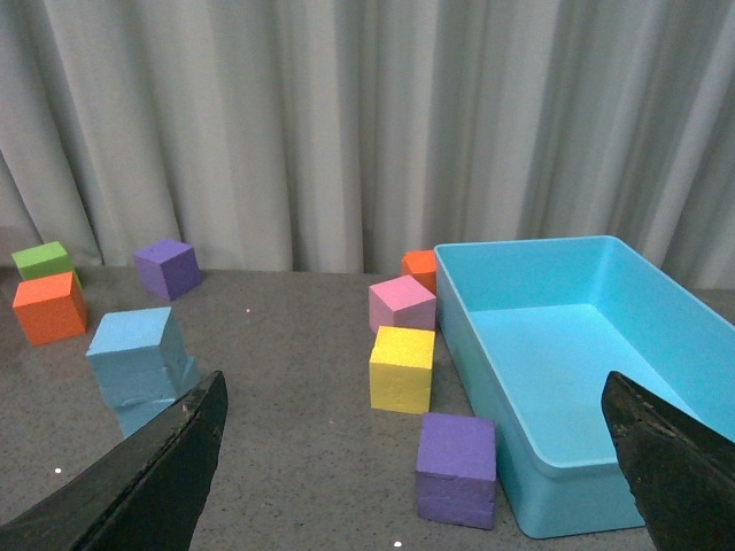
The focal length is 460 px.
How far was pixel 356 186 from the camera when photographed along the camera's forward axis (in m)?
0.640

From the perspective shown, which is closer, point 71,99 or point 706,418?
point 706,418

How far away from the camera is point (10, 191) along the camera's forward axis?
2.171 feet

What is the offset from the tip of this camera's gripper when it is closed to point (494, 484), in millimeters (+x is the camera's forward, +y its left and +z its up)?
(222, -82, -122)

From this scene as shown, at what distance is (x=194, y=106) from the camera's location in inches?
23.47

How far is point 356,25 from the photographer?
0.555 metres

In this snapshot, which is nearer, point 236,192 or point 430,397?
point 430,397

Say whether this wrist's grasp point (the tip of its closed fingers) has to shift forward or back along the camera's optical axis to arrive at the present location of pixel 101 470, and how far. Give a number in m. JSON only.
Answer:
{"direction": "back", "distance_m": 0.032}

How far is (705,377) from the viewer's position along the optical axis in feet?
1.422

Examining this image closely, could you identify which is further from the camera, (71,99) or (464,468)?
(71,99)

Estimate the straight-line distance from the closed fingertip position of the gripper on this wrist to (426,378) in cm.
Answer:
33.3

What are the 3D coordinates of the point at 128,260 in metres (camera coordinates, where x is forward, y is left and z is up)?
(0.711, 0.375, 0.033)

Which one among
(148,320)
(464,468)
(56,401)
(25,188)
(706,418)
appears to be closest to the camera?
(464,468)

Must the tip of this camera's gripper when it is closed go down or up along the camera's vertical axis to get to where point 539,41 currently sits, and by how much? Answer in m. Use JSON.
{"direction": "up", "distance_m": 0.303}

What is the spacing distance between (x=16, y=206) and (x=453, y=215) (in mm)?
654

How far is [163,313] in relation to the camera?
15.78 inches

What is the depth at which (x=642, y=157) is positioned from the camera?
0.641m

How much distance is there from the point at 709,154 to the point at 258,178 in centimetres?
62.1

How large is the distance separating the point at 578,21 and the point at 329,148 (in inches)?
13.62

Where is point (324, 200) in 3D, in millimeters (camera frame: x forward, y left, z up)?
(648, 62, 114)

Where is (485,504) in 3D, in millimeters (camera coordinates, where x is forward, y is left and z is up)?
(334, -86, -164)

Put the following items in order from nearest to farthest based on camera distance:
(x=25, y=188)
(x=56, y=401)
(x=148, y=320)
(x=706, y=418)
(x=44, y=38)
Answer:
(x=148, y=320) < (x=706, y=418) < (x=56, y=401) < (x=44, y=38) < (x=25, y=188)

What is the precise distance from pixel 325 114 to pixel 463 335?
33.2 centimetres

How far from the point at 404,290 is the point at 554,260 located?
20.5 cm

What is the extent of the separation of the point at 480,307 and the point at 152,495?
566 mm

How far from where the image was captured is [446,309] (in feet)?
1.713

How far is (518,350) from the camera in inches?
21.05
